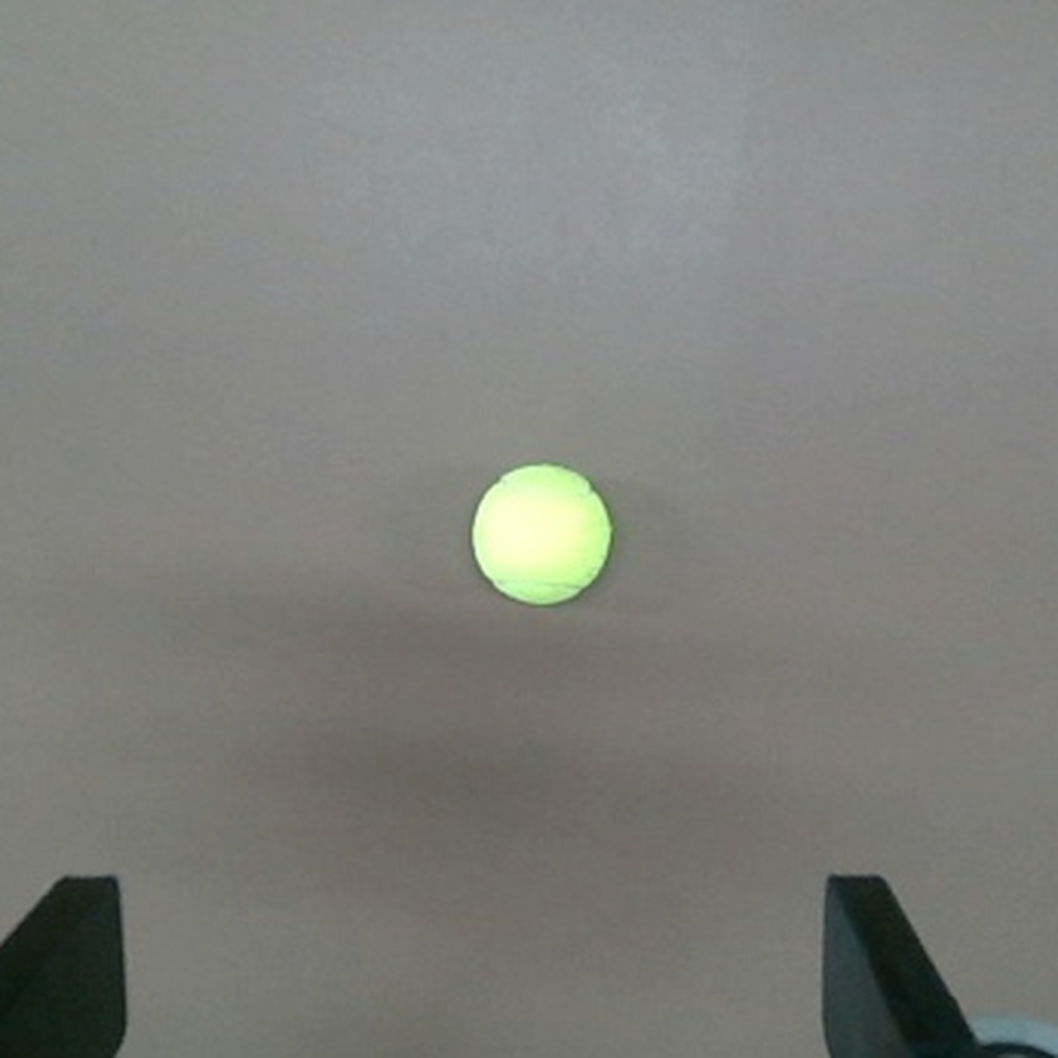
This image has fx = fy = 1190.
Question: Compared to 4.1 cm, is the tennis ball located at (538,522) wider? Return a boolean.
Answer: true

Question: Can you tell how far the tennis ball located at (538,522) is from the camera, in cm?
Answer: Estimated at 55.1 cm.

